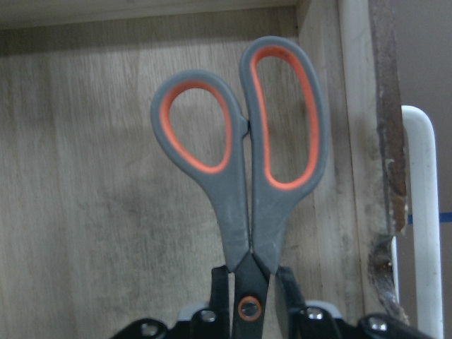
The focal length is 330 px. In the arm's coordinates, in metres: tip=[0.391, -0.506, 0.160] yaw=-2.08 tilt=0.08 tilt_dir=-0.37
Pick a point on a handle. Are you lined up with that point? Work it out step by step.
Handle: at (275, 198)
Going straight down, the gripper lands at: (251, 288)
Error right in the image ≈ 0.010 m
Error up in the image ≈ 0.046 m
Image right, in the arm's axes = (cos(yaw), sin(yaw)) = (cos(-2.08), sin(-2.08)) = (-0.487, -0.873)
Image up, in the arm's axes = (-sin(yaw), cos(yaw)) = (0.873, -0.487)
Move = error right × image right + error up × image up = 0.010 × (-0.487, -0.873) + 0.046 × (0.873, -0.487) = (0.035, -0.031) m
Goal = tip + move = (0.391, -0.506) + (0.035, -0.031) = (0.426, -0.537) m
Length of the move = √(0.035² + (-0.031)²) = 0.047 m
Lined up (within 0.02 m)? 0.047 ≥ 0.02, so no
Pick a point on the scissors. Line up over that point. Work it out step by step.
Scissors: at (251, 256)
Going straight down, the gripper lands at: (251, 288)
Error right in the image ≈ -0.001 m
Error up in the image ≈ 0.020 m
Image right, in the arm's axes = (cos(yaw), sin(yaw)) = (cos(-2.08), sin(-2.08)) = (-0.487, -0.873)
Image up, in the arm's axes = (-sin(yaw), cos(yaw)) = (0.873, -0.487)
Move = error right × image right + error up × image up = -0.001 × (-0.487, -0.873) + 0.020 × (0.873, -0.487) = (0.018, -0.009) m
Goal = tip + move = (0.391, -0.506) + (0.018, -0.009) = (0.409, -0.515) m
Length of the move = √(0.018² + (-0.009)²) = 0.02012 m
Lined up before moving (within 0.02 m)? 0.02012 ≥ 0.02, so no
